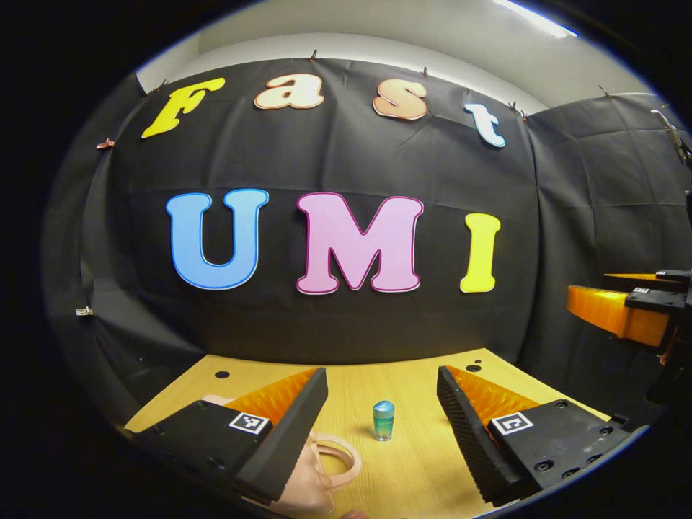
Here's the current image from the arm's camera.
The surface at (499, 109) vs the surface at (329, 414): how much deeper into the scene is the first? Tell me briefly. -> Something like 190mm.
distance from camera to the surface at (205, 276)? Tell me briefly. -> Roughly 612mm.
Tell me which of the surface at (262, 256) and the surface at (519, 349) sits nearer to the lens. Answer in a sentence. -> The surface at (262, 256) is closest.
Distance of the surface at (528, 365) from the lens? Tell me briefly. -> Roughly 701mm.
